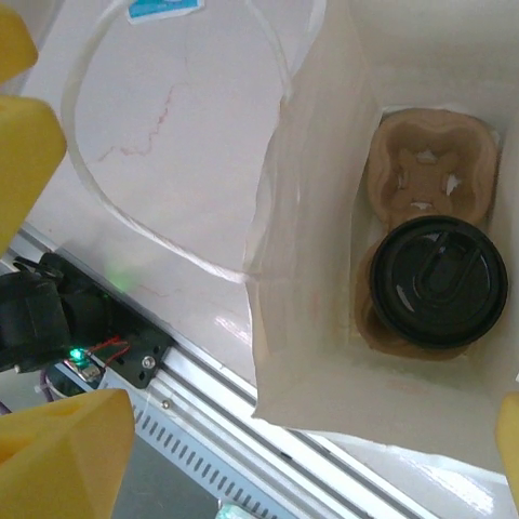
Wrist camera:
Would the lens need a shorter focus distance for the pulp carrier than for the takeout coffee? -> no
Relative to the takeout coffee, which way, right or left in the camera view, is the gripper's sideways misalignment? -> left
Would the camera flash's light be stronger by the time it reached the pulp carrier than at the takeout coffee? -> no
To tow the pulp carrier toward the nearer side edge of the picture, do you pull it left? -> no
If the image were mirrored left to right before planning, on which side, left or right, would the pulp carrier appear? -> left
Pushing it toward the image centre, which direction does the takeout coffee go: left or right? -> left
